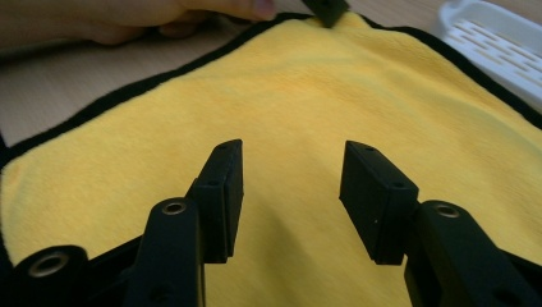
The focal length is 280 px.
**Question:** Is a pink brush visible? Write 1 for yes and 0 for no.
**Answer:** 0

**Question:** From the viewpoint of this shot, is the surface at (258,33) under 0.093 meters away? Write 1 for yes and 0 for no.
**Answer:** 0

**Question:** Can you see the cloth? Write 1 for yes and 0 for no.
**Answer:** 1

**Question:** Give the depth of the surface at (366,70) relative to the camera. In metres, please. Round it.
**Answer:** 0.21

